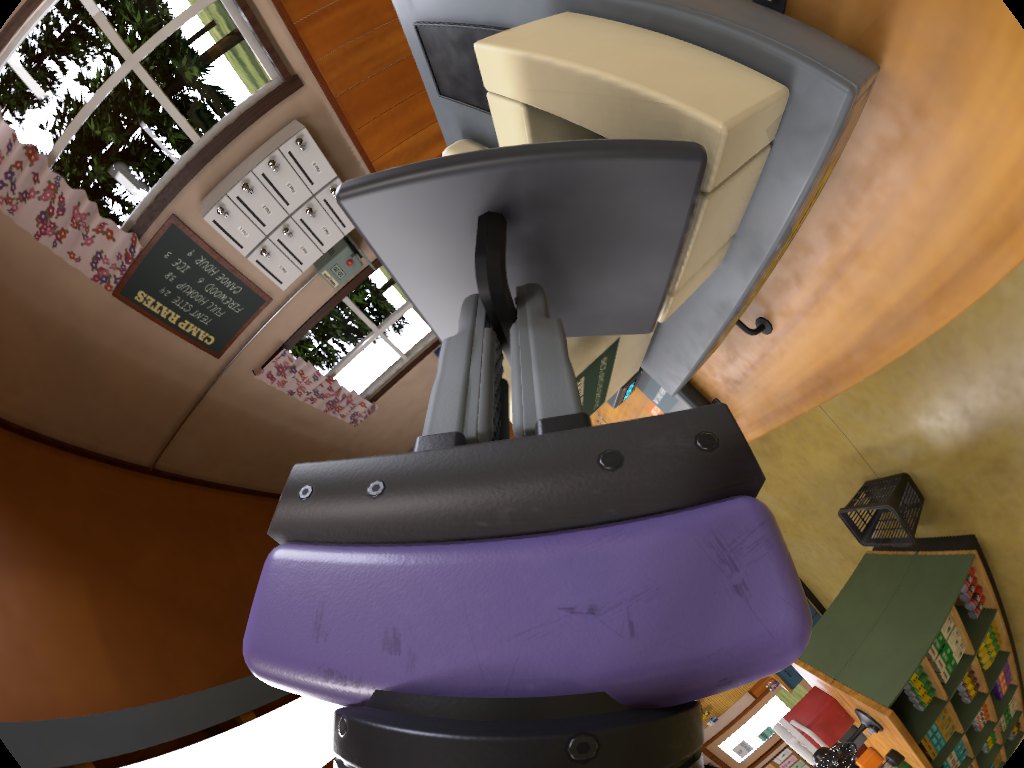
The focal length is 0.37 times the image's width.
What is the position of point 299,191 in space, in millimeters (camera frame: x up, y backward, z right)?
(837, -1302, -924)

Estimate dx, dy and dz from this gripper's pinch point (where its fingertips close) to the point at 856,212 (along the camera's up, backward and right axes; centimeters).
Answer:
(9.2, -1.1, 24.1)

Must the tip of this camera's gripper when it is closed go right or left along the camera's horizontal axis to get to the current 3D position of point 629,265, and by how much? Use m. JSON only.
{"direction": "right", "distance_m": 0.047}

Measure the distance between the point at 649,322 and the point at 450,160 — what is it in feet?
0.414

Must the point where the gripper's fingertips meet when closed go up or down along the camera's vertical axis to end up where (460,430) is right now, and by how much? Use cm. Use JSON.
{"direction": "down", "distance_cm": 3.8}

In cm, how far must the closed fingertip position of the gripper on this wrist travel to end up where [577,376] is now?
10.9

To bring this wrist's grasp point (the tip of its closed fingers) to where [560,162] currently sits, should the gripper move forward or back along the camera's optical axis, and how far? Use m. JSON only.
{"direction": "back", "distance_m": 0.058}

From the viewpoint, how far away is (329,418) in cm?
290.3

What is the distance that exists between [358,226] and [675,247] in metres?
0.115

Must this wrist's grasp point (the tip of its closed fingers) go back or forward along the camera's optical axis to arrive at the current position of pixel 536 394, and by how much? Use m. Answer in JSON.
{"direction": "back", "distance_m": 0.060}

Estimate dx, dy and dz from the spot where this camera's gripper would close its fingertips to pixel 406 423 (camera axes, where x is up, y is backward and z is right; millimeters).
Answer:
(-449, -3747, -1128)

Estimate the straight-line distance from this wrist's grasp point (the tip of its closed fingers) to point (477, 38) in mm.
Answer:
237

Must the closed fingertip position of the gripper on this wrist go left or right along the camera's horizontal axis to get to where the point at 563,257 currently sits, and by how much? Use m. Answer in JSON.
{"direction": "right", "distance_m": 0.021}

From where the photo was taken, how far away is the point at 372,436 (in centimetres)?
359.4

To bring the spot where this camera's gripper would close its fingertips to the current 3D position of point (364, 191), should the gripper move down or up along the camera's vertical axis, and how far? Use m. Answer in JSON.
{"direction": "up", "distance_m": 0.034}

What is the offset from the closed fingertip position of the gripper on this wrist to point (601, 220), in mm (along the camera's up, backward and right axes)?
(28, 36, 31)

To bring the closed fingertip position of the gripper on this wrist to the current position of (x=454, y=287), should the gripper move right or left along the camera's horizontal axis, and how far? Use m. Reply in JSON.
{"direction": "left", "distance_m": 0.023}

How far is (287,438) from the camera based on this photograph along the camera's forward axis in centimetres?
266.5

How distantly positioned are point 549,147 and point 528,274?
59 mm

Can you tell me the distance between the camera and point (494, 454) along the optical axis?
0.068 meters
